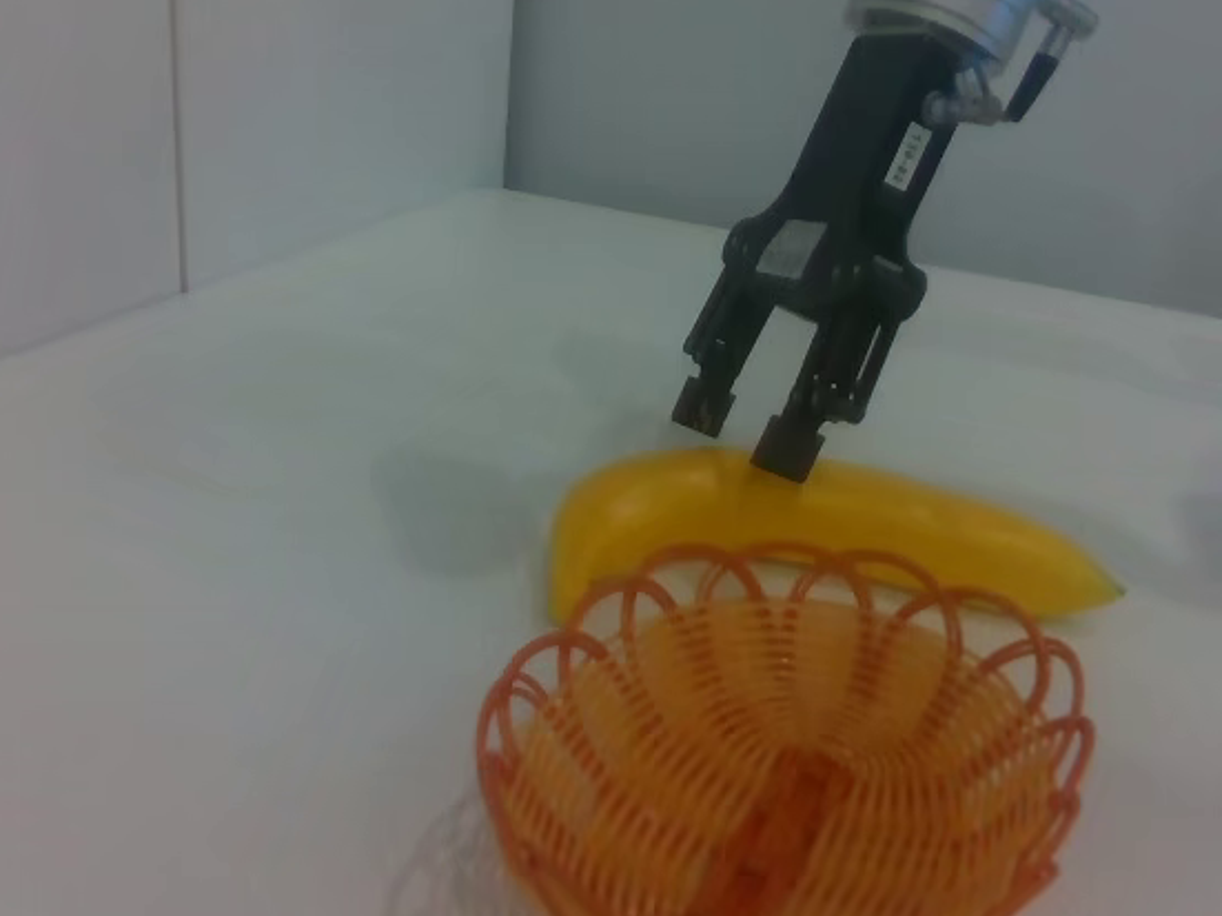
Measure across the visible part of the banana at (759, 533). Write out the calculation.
Actual size ≈ 17.6 cm
Edges: (548, 533), (1058, 533)
Apparent size = 1058 − 548 = 510 px
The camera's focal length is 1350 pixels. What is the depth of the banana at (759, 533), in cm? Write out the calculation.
Distance = focal length × actual size ÷ apparent size = 1350 × 17.6 ÷ 510 = 46.6 cm
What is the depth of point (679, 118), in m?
1.015
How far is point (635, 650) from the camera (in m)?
0.362
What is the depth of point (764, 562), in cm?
47.8
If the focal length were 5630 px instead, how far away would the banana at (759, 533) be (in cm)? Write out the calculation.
Distance = focal length × actual size ÷ apparent size = 5630 × 17.6 ÷ 510 = 194.3 cm
